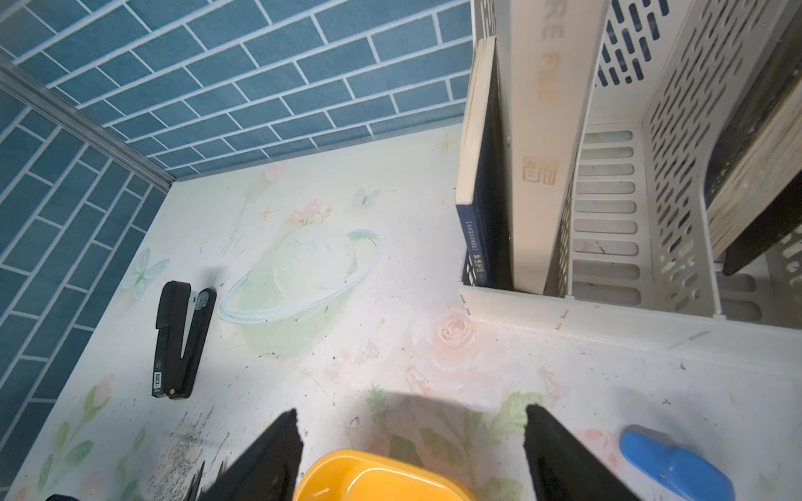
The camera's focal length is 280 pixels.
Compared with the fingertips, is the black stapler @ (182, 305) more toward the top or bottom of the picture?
Top.
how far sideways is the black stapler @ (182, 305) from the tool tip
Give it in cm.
32.4 cm to the left.
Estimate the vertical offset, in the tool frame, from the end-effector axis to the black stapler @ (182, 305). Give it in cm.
15.1 cm down.
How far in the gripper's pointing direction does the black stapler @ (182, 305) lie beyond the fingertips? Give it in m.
Roughly 0.272 m.
